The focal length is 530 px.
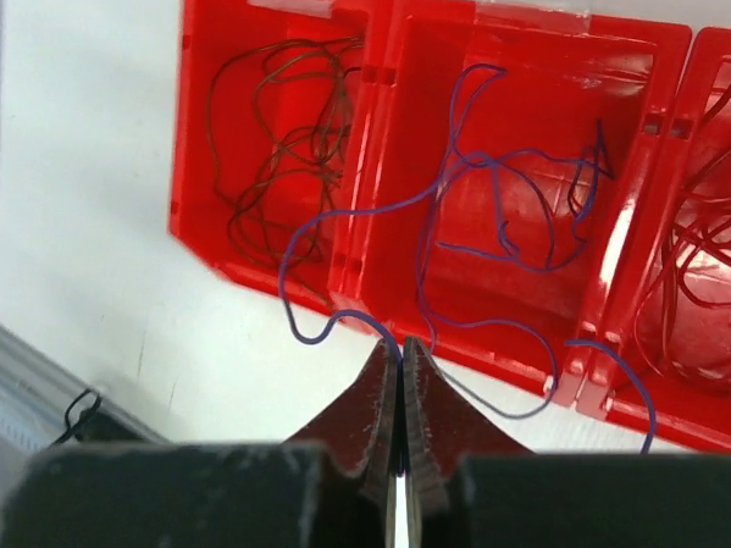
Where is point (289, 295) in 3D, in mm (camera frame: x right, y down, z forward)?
(-47, 14, 328)

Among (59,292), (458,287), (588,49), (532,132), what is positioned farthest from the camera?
(59,292)

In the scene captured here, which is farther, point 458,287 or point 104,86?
point 104,86

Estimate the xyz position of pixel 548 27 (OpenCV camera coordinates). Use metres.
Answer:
(0.070, -0.095, 0.197)

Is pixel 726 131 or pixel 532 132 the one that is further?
pixel 532 132

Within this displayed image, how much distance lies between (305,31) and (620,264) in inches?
8.68

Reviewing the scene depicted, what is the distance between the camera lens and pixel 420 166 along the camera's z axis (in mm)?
278

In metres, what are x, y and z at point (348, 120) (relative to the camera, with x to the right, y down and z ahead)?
(-0.011, -0.096, 0.330)

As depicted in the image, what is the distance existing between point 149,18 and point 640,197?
1.198 feet

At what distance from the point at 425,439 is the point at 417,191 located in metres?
0.223

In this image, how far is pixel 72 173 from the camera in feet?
1.532

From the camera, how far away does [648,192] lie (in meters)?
0.192

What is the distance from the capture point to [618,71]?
0.249m

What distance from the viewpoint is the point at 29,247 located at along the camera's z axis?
51.6cm

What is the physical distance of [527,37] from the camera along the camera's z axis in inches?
8.16

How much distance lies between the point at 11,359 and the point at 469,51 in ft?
1.874

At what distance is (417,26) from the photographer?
22.4 centimetres

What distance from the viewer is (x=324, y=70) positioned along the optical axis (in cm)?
32.9

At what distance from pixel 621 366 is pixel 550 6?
0.147m

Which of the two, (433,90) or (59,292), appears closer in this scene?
(433,90)

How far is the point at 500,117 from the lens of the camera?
0.284 m

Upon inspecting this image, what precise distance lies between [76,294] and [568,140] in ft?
1.463

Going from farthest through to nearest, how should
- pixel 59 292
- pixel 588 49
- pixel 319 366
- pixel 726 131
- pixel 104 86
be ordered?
pixel 59 292
pixel 104 86
pixel 319 366
pixel 726 131
pixel 588 49
